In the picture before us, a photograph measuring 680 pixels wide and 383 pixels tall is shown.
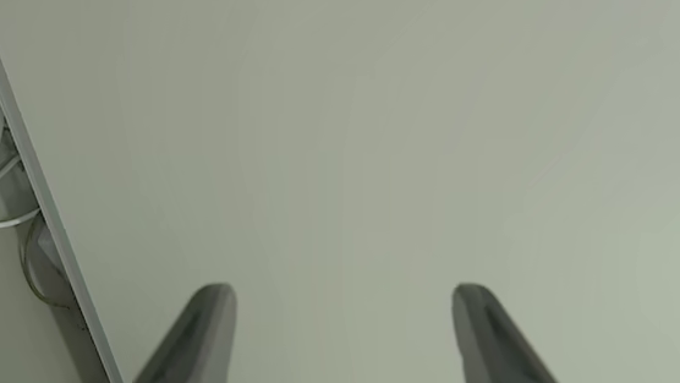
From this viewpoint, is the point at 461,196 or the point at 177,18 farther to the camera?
the point at 461,196

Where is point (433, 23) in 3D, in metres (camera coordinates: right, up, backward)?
(0.092, 0.164, -0.608)

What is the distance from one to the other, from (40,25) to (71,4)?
43 mm

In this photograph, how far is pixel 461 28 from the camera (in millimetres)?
606

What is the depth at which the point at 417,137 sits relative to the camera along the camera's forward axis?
665 mm

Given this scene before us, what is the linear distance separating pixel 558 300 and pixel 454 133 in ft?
0.885

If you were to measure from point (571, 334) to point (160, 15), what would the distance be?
0.627 m

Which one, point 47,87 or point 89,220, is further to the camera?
point 89,220

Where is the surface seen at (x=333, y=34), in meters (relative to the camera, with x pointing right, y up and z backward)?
(-0.006, 0.155, -0.621)

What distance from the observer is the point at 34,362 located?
0.808 m

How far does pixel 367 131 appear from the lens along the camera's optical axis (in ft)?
2.184

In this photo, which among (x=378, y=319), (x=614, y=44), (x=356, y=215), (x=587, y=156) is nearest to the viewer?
(x=614, y=44)

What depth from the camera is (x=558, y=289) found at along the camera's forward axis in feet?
2.430

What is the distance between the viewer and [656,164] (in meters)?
0.652

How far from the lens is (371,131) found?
665 millimetres

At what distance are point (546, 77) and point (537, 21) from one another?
0.058 meters

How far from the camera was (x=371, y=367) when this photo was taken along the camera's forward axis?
2.732 feet

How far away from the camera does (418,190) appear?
0.693 m

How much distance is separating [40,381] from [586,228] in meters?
0.753

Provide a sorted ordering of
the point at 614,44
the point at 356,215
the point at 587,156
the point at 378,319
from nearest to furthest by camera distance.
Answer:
1. the point at 614,44
2. the point at 587,156
3. the point at 356,215
4. the point at 378,319

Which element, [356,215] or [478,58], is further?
[356,215]

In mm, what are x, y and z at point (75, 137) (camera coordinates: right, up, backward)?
(-301, 60, -701)

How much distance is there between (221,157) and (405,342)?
34.9cm
